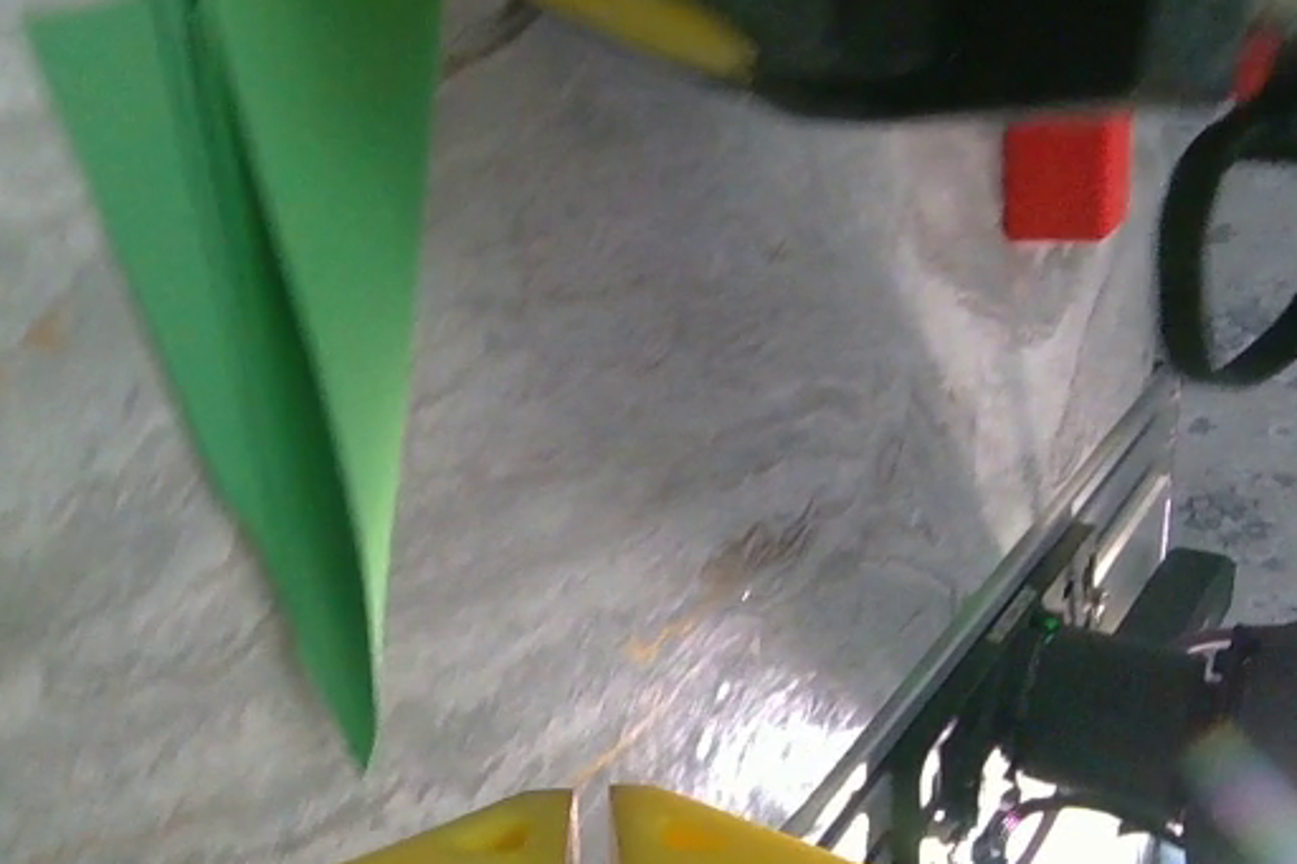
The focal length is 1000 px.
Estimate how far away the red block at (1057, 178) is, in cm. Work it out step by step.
Physical size ≈ 3.7 cm
Endpoints: (1004, 178), (1128, 178)
Apparent size = 1128 − 1004 = 124 px
Depth = focal length × physical size / apparent size = 1000 × 3.7 / 124 = 29.8 cm
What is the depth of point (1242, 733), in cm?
31.2
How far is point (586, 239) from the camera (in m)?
0.166
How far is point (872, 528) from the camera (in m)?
0.276
